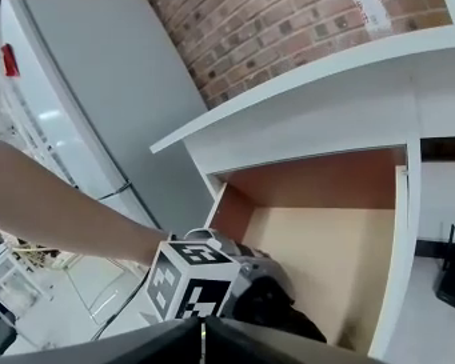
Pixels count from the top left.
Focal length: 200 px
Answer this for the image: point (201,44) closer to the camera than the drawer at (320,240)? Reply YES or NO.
NO
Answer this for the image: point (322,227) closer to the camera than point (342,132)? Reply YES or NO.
NO
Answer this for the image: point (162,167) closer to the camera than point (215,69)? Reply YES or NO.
YES
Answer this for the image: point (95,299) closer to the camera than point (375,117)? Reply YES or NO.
NO
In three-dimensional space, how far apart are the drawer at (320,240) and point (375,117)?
approx. 0.204 m
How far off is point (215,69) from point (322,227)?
approx. 0.776 m
